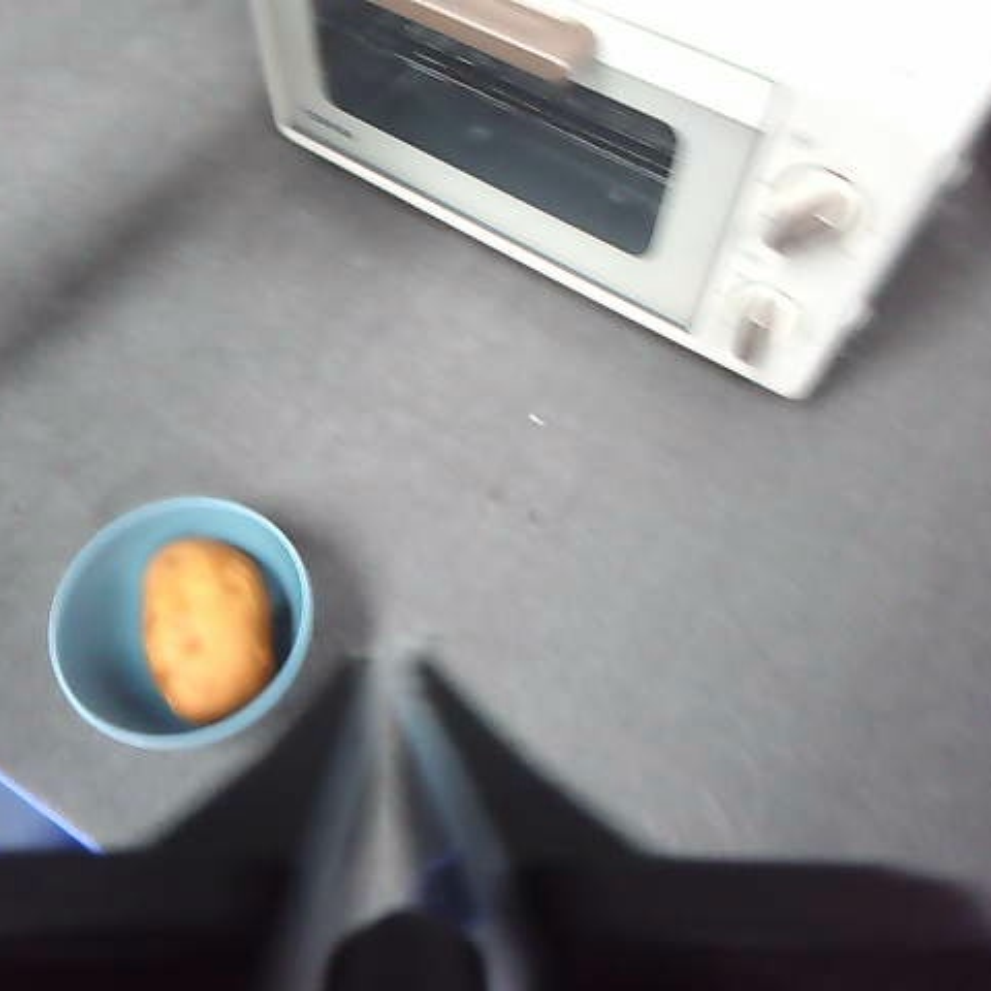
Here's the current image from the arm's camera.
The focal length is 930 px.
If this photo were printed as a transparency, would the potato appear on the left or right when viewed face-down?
Right

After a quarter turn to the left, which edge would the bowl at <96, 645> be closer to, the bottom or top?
Bottom

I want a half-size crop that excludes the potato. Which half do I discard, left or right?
Left

